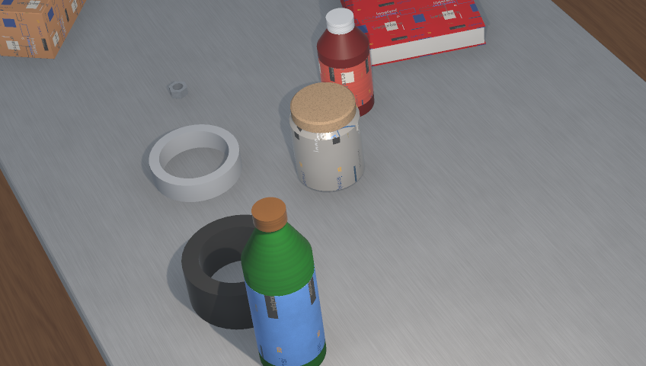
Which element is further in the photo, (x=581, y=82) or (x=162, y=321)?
(x=581, y=82)

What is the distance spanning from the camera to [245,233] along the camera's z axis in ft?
4.73

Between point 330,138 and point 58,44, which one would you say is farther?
point 58,44

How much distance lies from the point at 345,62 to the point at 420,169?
0.14 metres

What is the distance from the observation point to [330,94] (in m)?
1.49

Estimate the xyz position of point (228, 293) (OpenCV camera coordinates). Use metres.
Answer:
(-0.090, 0.105, 1.371)

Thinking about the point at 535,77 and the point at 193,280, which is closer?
the point at 193,280

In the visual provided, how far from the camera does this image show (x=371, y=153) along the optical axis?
1568 millimetres

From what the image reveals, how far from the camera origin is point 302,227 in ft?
4.91

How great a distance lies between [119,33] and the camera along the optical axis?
1.77 metres

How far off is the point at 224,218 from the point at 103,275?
0.14m

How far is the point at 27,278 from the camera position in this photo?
253.5 centimetres

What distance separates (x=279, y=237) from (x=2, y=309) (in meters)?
1.35

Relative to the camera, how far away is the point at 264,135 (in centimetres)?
160.7

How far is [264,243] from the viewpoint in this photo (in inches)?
49.35

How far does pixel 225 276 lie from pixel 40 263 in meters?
1.18

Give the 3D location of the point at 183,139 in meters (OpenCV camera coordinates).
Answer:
(-0.154, -0.047, 1.591)

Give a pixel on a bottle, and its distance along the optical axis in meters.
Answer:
[282,290], 1.269 meters
